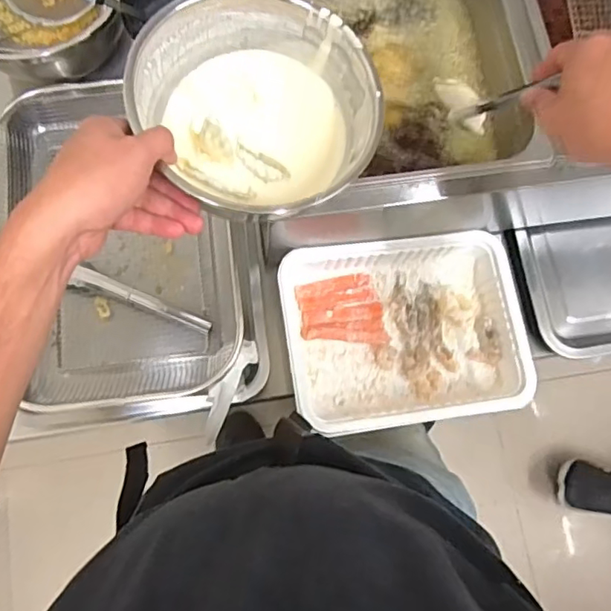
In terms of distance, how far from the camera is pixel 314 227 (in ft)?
2.17

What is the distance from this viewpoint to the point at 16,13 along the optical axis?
2.065ft

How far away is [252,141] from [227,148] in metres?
0.02

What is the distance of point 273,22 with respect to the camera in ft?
1.56

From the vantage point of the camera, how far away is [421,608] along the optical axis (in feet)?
0.85

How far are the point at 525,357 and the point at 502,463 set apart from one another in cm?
90.9

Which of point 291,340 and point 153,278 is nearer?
point 291,340

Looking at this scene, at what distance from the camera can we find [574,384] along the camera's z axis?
142.5 centimetres

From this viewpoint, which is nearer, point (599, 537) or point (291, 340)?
point (291, 340)

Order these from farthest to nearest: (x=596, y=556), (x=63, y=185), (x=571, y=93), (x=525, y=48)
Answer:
(x=596, y=556) > (x=525, y=48) > (x=571, y=93) > (x=63, y=185)

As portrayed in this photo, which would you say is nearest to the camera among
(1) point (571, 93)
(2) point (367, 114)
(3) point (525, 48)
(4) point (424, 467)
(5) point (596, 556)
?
(1) point (571, 93)

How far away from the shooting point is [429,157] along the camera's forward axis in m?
0.62

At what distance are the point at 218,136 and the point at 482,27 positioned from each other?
356 millimetres

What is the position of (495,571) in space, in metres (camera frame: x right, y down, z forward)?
(0.116, 0.163, 0.375)

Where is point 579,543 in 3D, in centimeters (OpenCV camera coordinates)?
(61.7, 53.7, 139.3)

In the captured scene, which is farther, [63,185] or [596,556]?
[596,556]

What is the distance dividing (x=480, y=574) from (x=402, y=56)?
1.709 ft

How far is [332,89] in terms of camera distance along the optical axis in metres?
0.49

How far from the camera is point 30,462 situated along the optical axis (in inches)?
53.75

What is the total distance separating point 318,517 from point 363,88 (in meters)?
0.32

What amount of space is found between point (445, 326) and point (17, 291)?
493 mm

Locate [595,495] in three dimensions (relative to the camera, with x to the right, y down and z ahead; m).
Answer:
(0.628, 0.410, 1.332)

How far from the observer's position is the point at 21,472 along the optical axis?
1360 mm
